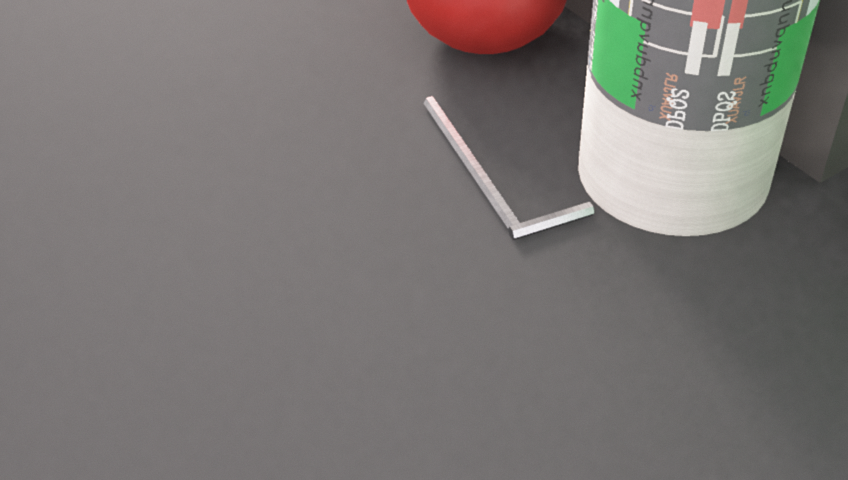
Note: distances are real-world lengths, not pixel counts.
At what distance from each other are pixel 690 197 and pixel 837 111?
0.052 metres

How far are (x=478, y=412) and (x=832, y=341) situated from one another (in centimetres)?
9.9

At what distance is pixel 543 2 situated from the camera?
14.19 inches

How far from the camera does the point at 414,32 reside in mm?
402

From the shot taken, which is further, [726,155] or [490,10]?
[490,10]

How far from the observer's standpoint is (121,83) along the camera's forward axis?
38.4 cm

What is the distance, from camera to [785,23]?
0.273 metres

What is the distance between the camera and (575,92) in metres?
0.372

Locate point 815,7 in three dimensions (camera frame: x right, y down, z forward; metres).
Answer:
(0.103, -0.061, 0.281)

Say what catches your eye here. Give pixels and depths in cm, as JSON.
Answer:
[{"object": "hex key", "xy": [492, 191], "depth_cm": 33.1}]

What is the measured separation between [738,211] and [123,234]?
0.186 metres

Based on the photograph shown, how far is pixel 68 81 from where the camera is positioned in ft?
1.267

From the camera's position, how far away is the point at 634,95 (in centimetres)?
29.4

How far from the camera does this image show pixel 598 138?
317 millimetres

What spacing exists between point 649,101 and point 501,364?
82mm

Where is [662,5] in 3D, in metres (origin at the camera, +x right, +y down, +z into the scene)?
(0.060, -0.059, 0.271)

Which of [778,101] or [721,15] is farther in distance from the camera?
[778,101]

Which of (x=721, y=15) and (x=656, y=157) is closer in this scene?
(x=721, y=15)
